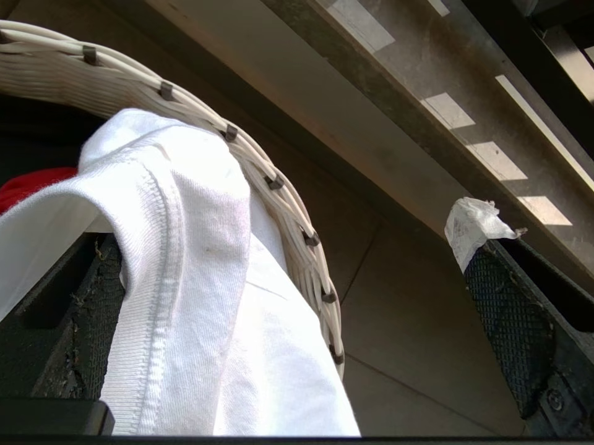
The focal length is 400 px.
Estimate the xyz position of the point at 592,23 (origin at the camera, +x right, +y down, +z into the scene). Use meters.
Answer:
(0.251, -0.171, 0.364)

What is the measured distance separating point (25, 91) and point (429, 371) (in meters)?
0.775

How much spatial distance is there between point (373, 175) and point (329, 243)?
0.135m

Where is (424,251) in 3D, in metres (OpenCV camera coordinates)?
(0.228, 0.053, 0.743)

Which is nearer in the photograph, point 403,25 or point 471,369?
point 403,25

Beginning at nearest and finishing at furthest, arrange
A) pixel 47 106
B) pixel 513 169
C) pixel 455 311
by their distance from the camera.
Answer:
pixel 47 106, pixel 513 169, pixel 455 311

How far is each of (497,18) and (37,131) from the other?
1.229 ft

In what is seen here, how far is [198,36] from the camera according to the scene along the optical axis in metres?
0.437

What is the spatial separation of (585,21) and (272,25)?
0.272 metres

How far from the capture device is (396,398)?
2.442 feet

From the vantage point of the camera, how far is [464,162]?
1.381 feet

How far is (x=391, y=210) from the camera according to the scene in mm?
664

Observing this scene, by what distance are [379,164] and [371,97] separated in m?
0.160

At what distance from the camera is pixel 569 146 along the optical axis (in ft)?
1.477

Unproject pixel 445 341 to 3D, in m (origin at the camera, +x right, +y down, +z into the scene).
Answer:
(0.282, 0.227, 0.791)

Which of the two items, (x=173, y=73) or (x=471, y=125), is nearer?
(x=471, y=125)

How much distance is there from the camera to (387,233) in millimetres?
704

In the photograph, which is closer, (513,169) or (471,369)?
(513,169)

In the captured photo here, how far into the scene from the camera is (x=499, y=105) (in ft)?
1.301

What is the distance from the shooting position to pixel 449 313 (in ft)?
2.589

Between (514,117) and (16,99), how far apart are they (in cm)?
41.8

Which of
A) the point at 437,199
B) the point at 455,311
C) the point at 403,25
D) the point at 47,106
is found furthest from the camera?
the point at 455,311

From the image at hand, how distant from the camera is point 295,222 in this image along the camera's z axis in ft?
0.811
